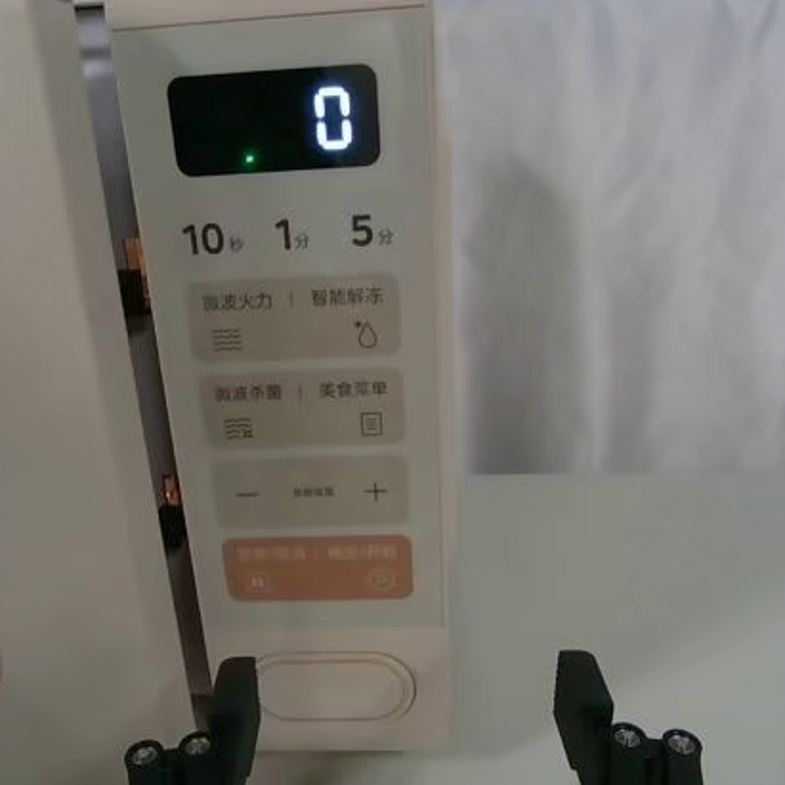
Query: closer to camera: the button or the door? Use a full sentence.
Result: Out of the button and the door, closest to the camera is the door.
Query: From end to end, how long is the orange key? Round it. Use a full sentence.
Result: Based on the photo, the length of the orange key is estimated at 6 cm.
